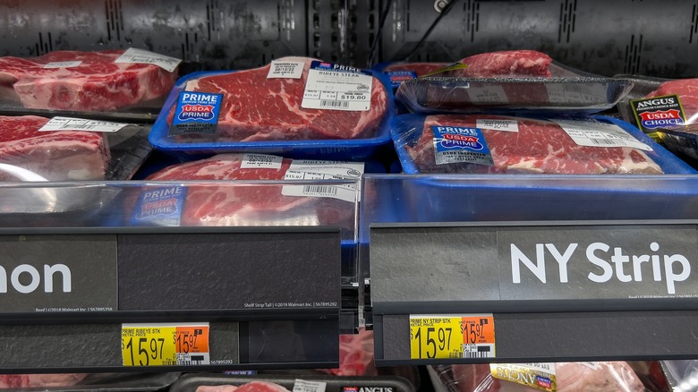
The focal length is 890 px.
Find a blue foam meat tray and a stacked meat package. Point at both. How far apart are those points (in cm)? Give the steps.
Blue foam meat tray: pixel (274, 145), depth ≈ 80.2 cm
Stacked meat package: pixel (520, 120), depth ≈ 78.3 cm
Offset across the image ≈ 21.9 cm
Depth offset = 80.2 − 78.3 = 1.9 cm
Straight-line distance = √(offset across the image² + depth offset²) = √(21.9² + 1.9²) = 22.0 cm
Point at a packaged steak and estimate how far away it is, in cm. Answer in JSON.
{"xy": [525, 144], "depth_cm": 74.8}
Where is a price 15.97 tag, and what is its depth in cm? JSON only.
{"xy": [452, 336], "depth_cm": 60.1}
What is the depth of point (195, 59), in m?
0.95
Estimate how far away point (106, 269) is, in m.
0.60
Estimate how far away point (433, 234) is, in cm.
60.2
